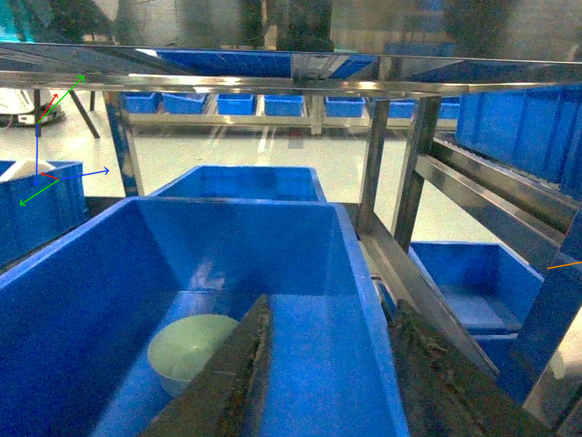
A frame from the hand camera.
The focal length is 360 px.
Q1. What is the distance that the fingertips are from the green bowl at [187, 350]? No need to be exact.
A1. 44 cm.

